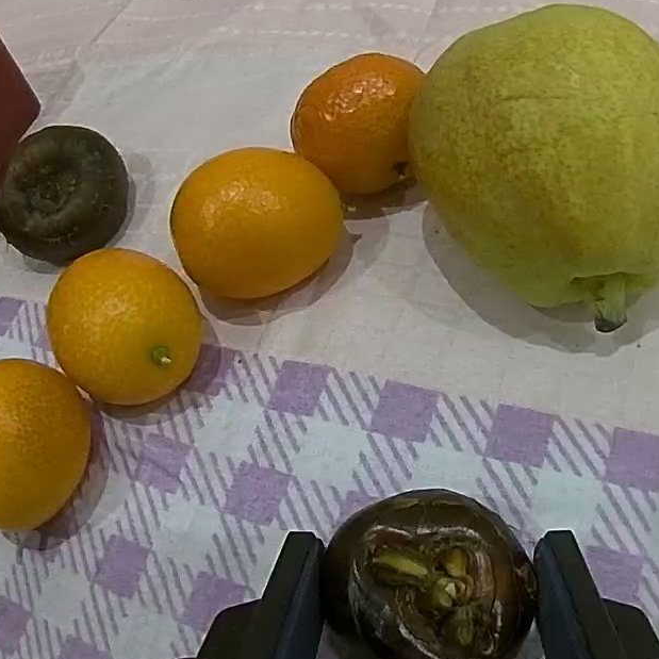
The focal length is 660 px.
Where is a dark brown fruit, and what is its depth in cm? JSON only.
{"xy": [428, 586], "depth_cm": 10.6}
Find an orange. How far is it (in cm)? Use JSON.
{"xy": [257, 216], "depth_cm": 13.8}
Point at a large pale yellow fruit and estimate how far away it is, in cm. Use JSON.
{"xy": [558, 139], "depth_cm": 10.8}
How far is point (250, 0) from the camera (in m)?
0.230
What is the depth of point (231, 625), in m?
0.092
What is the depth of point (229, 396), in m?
0.150
